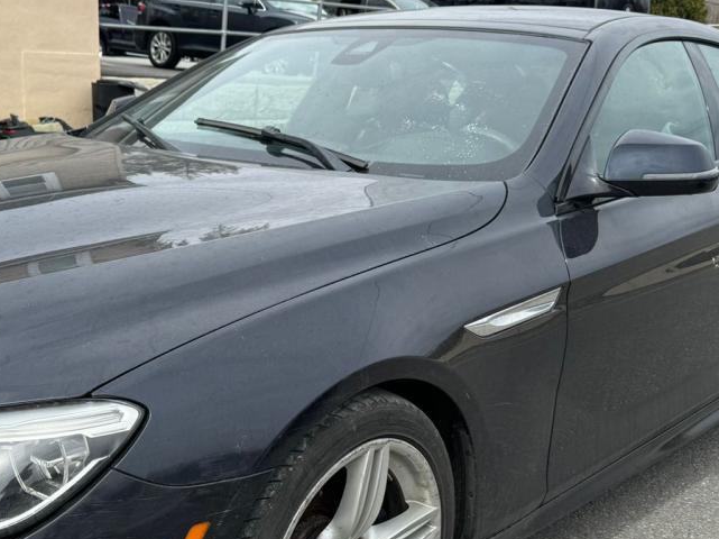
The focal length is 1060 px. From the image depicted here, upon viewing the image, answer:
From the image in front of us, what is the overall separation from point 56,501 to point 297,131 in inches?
68.0

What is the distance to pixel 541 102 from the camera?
117 inches

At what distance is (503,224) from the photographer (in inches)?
102

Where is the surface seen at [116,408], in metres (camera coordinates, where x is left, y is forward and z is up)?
(0.40, 1.68, -0.22)

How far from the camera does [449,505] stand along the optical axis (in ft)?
7.82

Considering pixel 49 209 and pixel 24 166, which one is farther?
pixel 24 166

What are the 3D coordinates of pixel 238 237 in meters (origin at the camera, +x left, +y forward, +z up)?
(0.25, 2.19, 0.07)

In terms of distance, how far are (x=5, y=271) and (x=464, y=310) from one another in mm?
981

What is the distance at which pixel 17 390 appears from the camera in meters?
1.65

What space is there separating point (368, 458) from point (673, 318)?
136 centimetres

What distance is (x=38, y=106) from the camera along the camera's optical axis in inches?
477

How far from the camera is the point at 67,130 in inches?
150

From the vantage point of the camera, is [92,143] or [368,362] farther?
[92,143]

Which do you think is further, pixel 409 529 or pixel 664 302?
pixel 664 302

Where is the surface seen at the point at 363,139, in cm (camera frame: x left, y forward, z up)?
(-1, 302, 36)

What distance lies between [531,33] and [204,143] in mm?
1017

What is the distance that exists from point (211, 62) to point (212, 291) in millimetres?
2053

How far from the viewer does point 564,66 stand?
3.08m

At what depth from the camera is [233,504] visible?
1789 mm

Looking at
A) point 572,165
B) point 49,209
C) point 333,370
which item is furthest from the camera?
point 572,165

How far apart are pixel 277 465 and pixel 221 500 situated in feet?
0.47

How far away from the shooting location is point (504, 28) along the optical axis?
132 inches

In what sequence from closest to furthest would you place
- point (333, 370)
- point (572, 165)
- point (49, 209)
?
1. point (333, 370)
2. point (49, 209)
3. point (572, 165)
